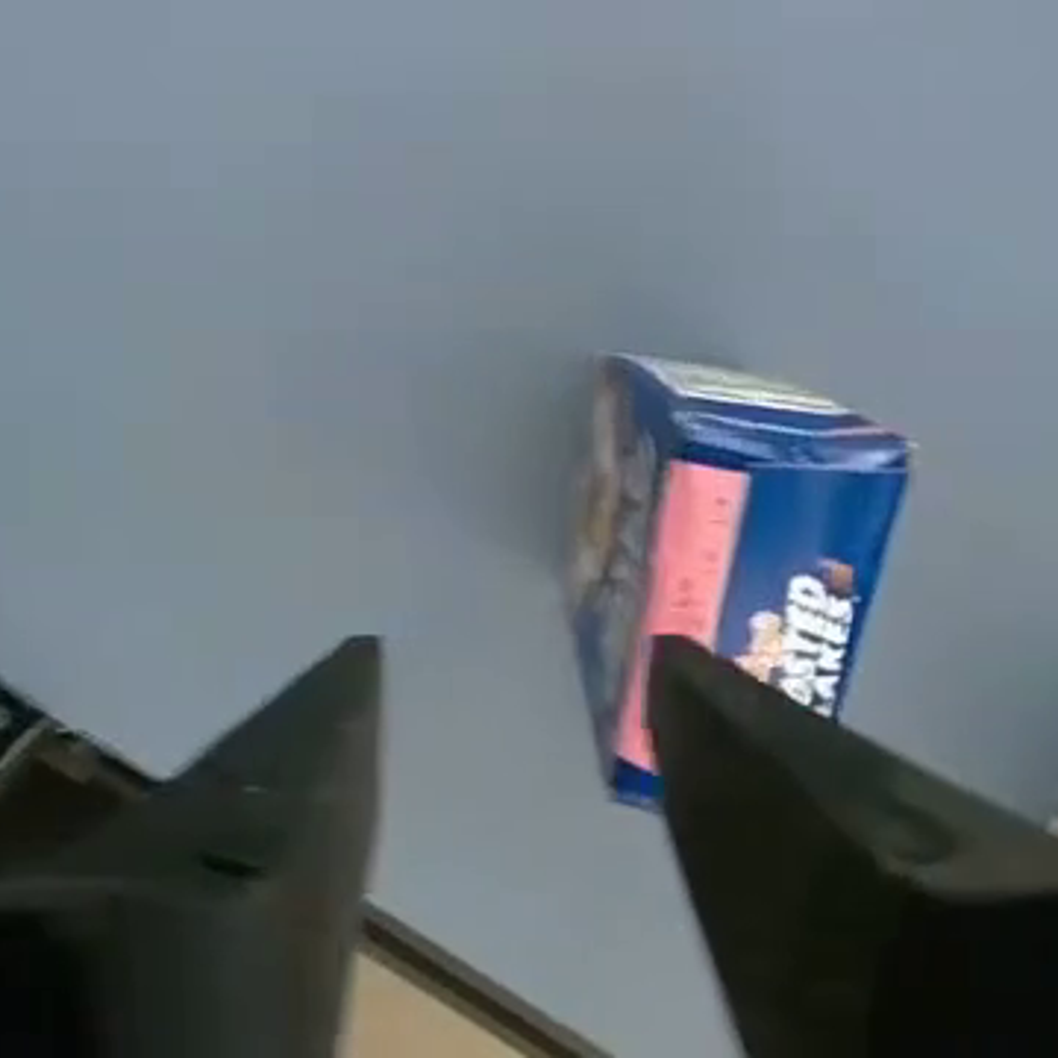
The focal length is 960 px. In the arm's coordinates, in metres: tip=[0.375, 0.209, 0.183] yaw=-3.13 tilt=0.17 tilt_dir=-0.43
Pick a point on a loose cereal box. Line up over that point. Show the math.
Loose cereal box: pixel (733, 574)
Going straight down, the gripper lands at: (580, 418)
Offset right in the picture: about 0.029 m
Offset up in the picture: about -0.003 m
Picture right, in the arm's axes = (cos(yaw), sin(yaw)) = (cos(-3.13), sin(-3.13)) = (-1.000, -0.012)
Picture up, in the arm's axes = (-sin(yaw), cos(yaw)) = (0.012, -1.000)
Move = offset right * picture right + offset up * picture up = 0.029 * (-1.000, -0.012) + (-0.003) * (0.012, -1.000) = (-0.029, 0.003) m
New position = tip + move = (0.375, 0.209) + (-0.029, 0.003) = (0.346, 0.212) m
Length of the move = sqrt((-0.029)^2 + 0.003^2) = 0.029 m
Lined up before the move (within 0.02 m)? 0.029 >= 0.02, so no
